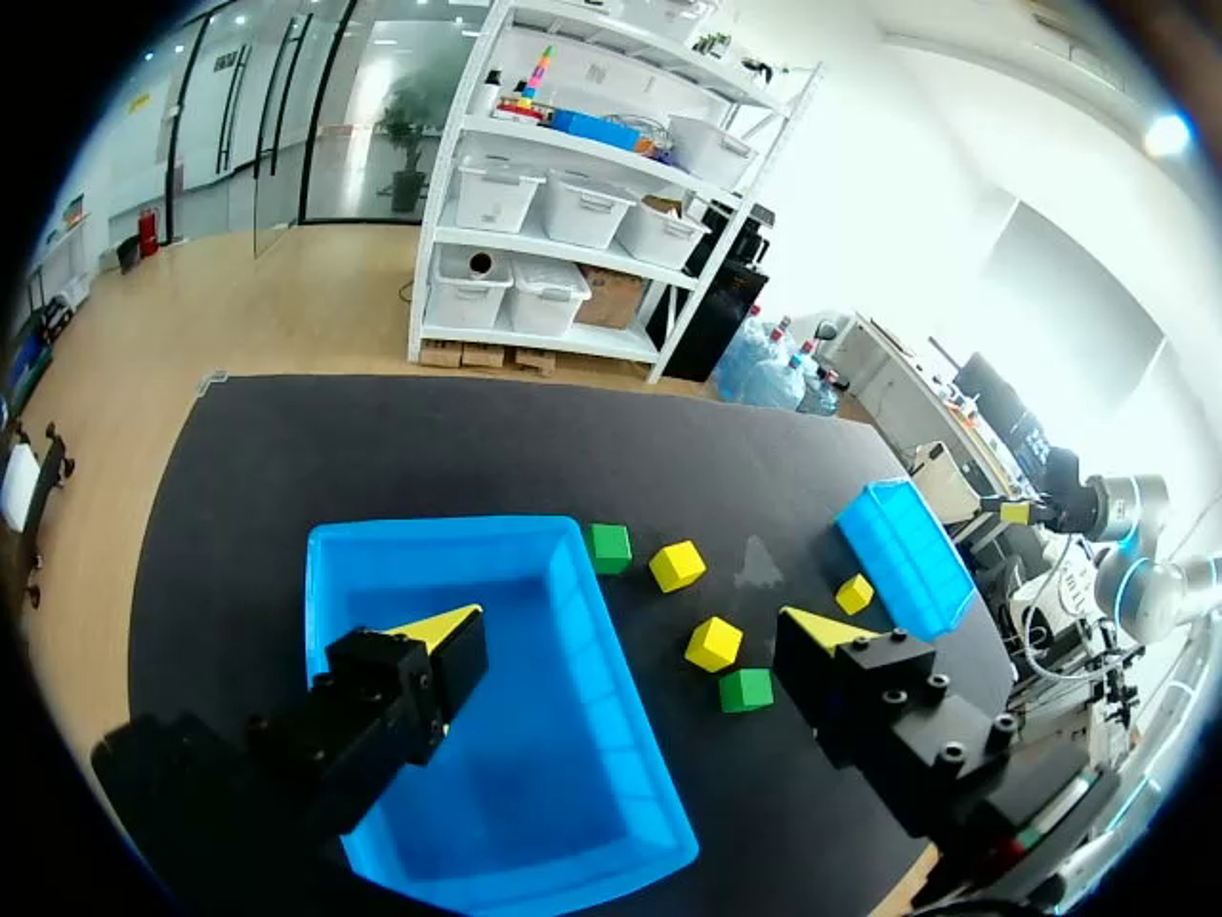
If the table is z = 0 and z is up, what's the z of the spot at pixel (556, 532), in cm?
about 6.2 centimeters
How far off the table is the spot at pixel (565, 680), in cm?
about 0.0 centimeters
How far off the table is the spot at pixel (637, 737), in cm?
about 5.7 centimeters
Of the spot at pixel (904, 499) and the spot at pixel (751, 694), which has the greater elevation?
the spot at pixel (904, 499)
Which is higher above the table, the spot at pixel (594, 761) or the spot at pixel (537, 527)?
the spot at pixel (537, 527)
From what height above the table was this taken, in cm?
about 27.7 centimeters
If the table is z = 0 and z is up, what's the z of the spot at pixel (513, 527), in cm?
about 6.6 centimeters
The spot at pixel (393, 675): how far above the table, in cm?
about 19.4 centimeters
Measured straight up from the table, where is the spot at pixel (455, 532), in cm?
about 6.6 centimeters
